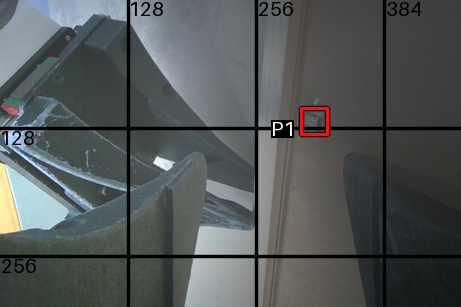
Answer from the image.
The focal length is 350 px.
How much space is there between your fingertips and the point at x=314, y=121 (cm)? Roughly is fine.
3 centimetres.
